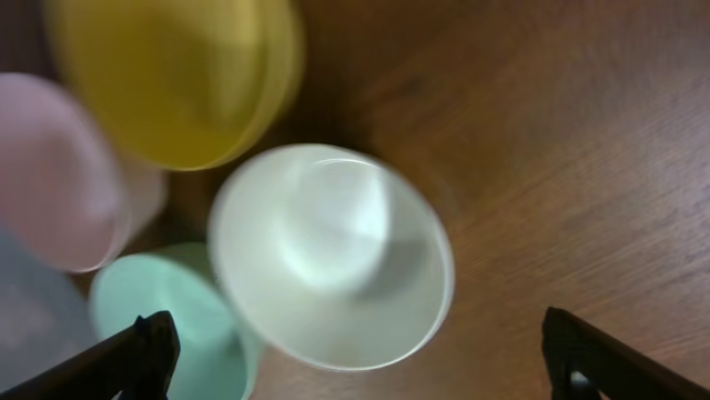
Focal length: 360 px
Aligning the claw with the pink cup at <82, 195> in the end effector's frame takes 19.6cm to the left and 3.4cm down.
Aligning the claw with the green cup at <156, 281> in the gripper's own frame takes 14.4cm to the left and 9.3cm down.
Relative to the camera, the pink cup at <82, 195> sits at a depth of 25.8cm.
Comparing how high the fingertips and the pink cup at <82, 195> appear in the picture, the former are lower.
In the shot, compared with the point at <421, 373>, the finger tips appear higher.
